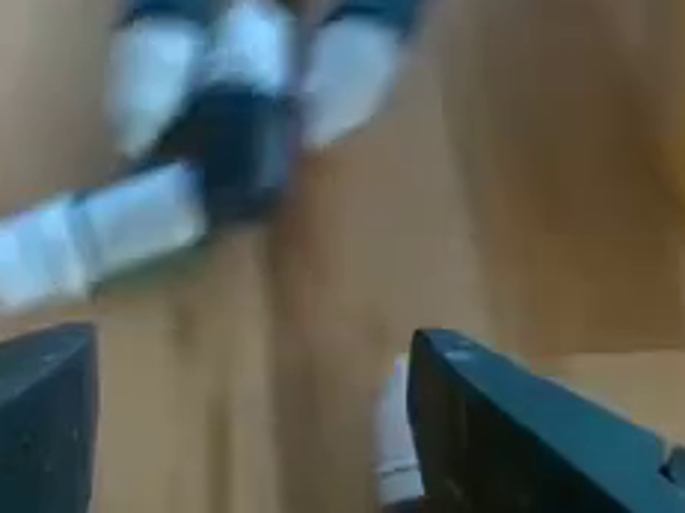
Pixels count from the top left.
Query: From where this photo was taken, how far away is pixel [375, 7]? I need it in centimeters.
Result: 19.7 centimeters from the camera.
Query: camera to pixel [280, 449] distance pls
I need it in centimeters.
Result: I'd estimate 18.0 centimeters.
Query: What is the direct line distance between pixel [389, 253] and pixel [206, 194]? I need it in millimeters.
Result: Just about 42 millimeters.
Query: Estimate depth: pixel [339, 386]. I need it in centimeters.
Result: Its depth is about 18.7 centimeters.
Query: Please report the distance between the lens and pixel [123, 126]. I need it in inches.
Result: Its depth is about 7.1 inches.
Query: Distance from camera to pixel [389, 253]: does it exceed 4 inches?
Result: Yes
